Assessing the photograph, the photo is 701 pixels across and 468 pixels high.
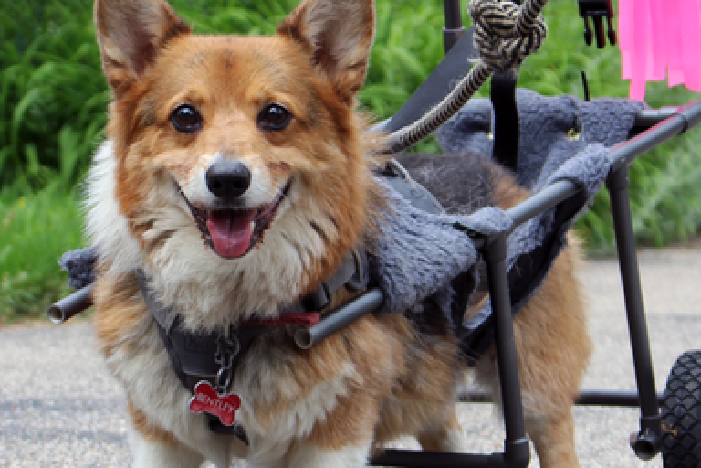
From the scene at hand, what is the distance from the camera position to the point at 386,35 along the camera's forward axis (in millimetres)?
7792

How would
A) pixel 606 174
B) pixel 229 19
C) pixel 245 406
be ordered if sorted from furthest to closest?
pixel 229 19 → pixel 606 174 → pixel 245 406

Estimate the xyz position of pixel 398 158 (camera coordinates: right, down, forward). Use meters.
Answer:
(0.13, -0.20, 3.71)

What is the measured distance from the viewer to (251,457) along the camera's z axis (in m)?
2.98

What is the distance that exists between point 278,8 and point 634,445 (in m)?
4.67

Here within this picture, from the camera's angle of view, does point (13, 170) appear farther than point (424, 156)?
Yes

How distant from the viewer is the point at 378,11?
25.7 feet

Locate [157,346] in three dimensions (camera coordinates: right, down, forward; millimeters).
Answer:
(-415, 242, 2949)

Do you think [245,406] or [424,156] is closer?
[245,406]

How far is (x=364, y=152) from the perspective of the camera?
3142mm

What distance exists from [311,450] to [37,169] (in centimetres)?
468

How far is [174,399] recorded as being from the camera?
2.89 metres

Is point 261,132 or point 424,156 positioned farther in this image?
point 424,156

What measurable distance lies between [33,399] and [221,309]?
2132mm

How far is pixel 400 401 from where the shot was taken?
3.17m

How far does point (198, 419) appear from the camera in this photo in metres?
2.90

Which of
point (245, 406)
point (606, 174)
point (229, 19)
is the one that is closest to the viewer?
point (245, 406)

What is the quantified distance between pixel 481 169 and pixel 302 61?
0.68m

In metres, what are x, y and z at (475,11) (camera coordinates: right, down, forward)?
(0.30, -0.52, 3.23)

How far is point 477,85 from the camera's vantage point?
3324 millimetres

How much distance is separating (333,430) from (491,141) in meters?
1.24

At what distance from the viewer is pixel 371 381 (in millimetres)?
2956

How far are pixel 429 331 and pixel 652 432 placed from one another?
640mm
